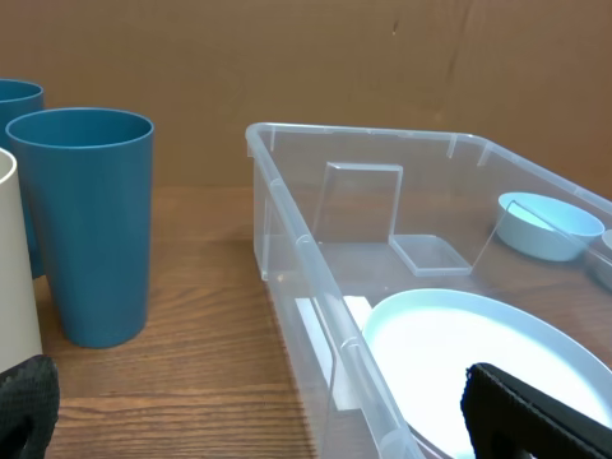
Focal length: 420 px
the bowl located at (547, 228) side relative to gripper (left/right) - right
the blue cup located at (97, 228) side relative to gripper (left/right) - left
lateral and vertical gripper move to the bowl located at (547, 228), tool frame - right by 0.255 metres, down by 0.089 metres
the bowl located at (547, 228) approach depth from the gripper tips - 0.264 metres
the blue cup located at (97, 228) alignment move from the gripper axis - left by 0.108 metres, down by 0.044 metres
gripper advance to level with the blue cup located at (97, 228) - 0.168 metres
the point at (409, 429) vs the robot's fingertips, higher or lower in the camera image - lower
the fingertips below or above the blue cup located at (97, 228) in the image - below
